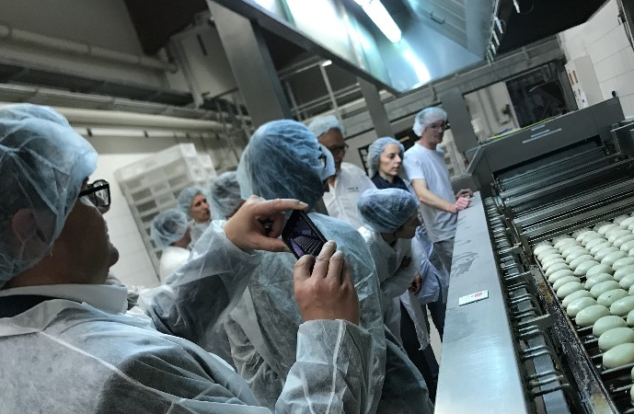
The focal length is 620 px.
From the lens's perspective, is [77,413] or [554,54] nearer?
[77,413]

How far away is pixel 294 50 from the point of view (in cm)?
1099

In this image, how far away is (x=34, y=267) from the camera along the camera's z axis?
1.16m

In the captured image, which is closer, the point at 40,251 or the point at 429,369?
the point at 40,251

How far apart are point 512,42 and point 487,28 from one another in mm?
456

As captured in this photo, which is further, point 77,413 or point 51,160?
point 51,160

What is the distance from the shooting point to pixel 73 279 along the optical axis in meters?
1.18

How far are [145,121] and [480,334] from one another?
21.8 feet

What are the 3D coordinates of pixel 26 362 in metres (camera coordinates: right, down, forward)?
(-0.47, 0.25, 1.05)

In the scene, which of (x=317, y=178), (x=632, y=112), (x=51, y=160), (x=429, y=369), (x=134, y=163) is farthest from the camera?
(x=134, y=163)

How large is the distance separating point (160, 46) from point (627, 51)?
21.5 feet

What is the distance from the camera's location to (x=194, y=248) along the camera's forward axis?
181cm

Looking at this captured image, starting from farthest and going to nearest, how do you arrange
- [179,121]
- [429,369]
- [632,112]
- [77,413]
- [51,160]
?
[179,121], [632,112], [429,369], [51,160], [77,413]

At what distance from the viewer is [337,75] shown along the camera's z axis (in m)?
11.4

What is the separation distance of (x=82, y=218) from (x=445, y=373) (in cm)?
76

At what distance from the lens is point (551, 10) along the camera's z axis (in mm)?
3108

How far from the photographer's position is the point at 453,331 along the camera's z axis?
1.44 m

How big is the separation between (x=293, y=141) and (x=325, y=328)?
3.98 feet

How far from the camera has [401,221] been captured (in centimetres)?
296

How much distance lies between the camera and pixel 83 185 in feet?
4.09

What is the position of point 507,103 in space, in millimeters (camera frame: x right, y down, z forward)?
(3158, -1714, 10229)

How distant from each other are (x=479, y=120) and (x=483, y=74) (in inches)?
142

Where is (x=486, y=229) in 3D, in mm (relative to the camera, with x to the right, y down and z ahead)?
(749, 99, 2712)
